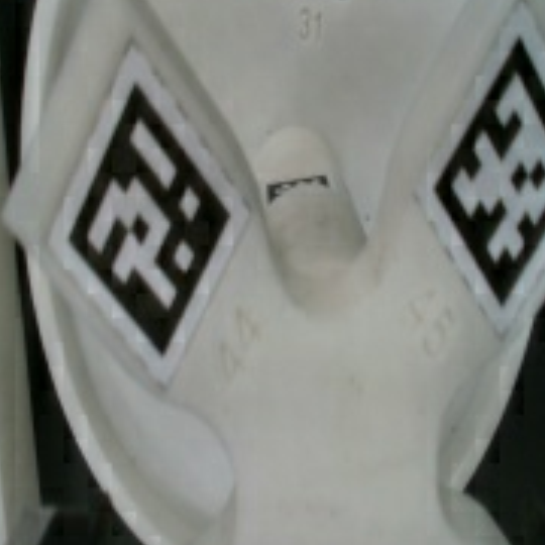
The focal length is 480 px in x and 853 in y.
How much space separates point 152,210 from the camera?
0.275 feet

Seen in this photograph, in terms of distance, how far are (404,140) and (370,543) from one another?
4.7 centimetres

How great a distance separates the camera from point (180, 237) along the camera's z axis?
0.279 feet

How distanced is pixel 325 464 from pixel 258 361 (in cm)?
1.9

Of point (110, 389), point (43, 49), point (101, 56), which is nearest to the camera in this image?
point (101, 56)

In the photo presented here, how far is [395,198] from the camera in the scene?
87 millimetres

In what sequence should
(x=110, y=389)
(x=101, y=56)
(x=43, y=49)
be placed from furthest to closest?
1. (x=110, y=389)
2. (x=43, y=49)
3. (x=101, y=56)

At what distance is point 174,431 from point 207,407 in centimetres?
13.0

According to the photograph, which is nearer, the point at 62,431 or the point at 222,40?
the point at 222,40

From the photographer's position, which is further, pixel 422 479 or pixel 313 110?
pixel 313 110

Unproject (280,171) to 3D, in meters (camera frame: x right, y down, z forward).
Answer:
(0.003, -0.022, 0.185)

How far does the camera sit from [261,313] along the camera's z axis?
89mm

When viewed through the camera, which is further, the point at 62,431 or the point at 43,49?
the point at 62,431

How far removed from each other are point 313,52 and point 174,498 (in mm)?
127

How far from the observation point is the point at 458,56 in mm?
83

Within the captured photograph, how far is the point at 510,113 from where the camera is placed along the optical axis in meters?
0.08

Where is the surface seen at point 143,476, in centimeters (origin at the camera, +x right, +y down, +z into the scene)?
(-5.8, 5.2, 21.8)

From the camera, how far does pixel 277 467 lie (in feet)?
0.31

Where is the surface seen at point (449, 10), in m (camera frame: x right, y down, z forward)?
(0.068, -0.057, 0.184)

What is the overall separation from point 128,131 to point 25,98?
0.12 metres

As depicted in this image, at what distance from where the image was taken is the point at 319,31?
0.18 m

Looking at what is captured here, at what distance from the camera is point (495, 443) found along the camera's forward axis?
0.23 metres
